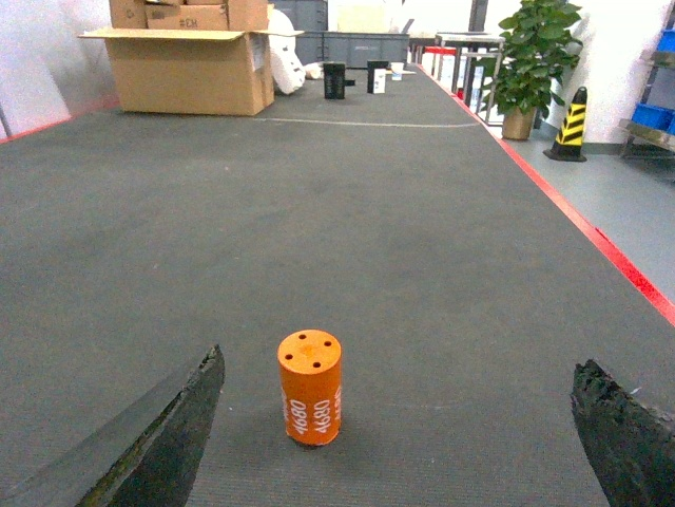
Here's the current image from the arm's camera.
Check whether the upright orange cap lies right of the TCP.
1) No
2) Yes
1
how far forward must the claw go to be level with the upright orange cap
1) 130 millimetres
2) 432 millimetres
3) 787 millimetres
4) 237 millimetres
1
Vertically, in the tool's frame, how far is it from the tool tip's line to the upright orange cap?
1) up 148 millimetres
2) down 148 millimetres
2
